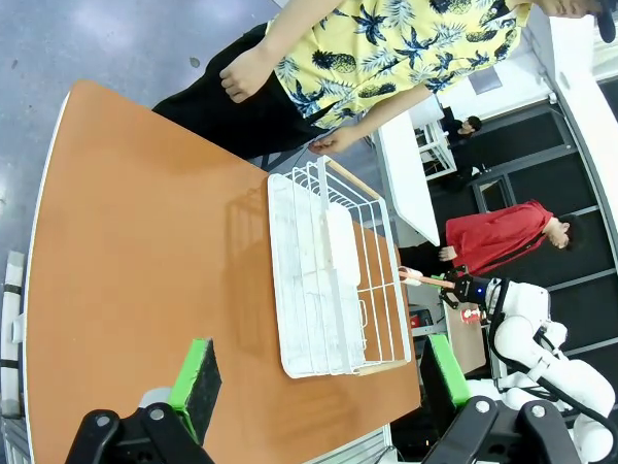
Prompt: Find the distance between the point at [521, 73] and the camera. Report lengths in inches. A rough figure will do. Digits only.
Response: 144

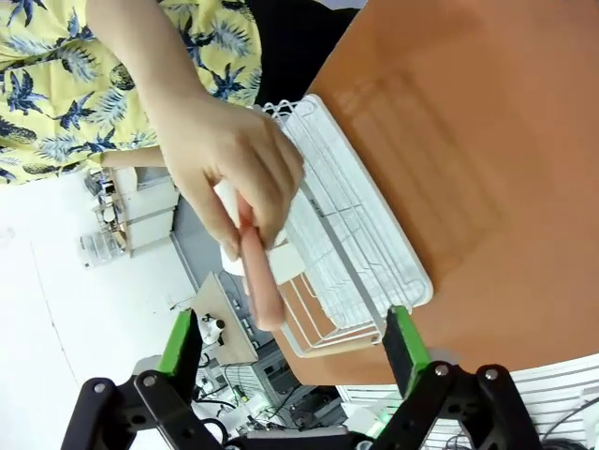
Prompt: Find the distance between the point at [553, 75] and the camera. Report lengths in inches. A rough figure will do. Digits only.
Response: 11

